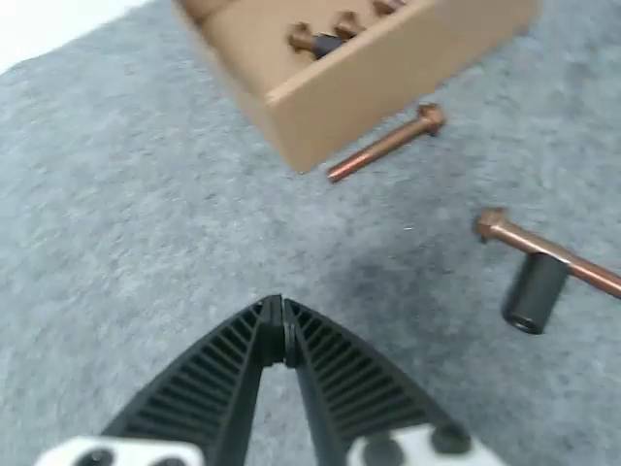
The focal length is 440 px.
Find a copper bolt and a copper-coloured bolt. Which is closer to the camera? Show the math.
Copper bolt: at (432, 118), depth ≈ 25.3 cm
Copper-coloured bolt: at (347, 26), depth ≈ 29.8 cm
Comparison: 25.3 < 29.8
Answer: copper bolt
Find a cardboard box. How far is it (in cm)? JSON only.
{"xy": [311, 106], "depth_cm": 23.5}
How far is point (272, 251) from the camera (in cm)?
25.2
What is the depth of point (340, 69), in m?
0.229
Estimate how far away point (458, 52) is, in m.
0.266
